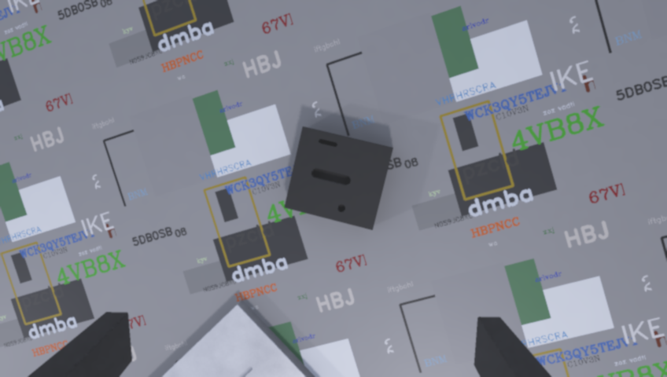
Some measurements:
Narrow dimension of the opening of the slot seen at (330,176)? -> Approximately 0.01 metres
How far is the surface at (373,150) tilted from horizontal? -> Approximately 0°
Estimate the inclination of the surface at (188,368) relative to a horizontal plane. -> Approximately 0°
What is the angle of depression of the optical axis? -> Approximately 82°
